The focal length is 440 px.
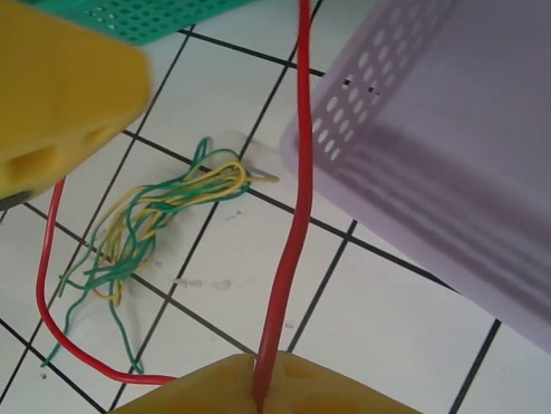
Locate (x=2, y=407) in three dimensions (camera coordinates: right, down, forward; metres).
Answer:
(-0.231, 0.170, 0.353)

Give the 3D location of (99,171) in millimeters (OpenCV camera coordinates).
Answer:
(-153, -31, 374)

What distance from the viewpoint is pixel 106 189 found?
368mm

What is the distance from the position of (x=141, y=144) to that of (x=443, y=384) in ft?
0.931

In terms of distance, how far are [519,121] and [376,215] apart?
0.439 feet

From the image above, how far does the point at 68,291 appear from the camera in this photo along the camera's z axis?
35.8 cm

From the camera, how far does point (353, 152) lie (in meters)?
0.300

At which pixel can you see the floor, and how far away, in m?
(49, 300), 0.361 m

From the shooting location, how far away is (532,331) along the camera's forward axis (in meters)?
0.181

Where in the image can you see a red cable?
(306,166)

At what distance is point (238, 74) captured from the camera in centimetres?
35.1

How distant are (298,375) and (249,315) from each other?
0.232 meters

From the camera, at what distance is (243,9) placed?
36.3 centimetres

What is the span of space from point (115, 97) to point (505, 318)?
174 mm

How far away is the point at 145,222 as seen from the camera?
0.326 metres

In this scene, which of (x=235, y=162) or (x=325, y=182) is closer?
(x=325, y=182)

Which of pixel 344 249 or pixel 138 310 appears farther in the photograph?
pixel 138 310

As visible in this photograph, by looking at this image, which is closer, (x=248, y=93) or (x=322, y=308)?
(x=322, y=308)

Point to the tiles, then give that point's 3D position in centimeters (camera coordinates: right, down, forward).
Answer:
(208, 249), at (-5.0, 3.2, 32.6)

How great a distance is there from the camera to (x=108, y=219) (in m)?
0.362
